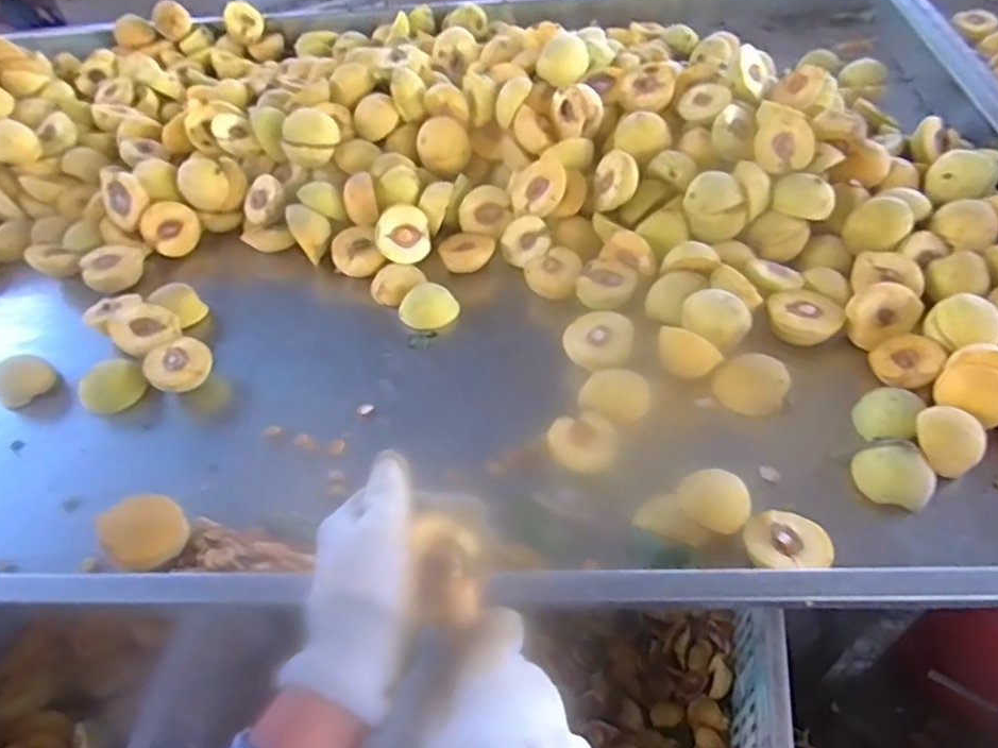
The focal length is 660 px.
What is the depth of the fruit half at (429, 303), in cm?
71.0
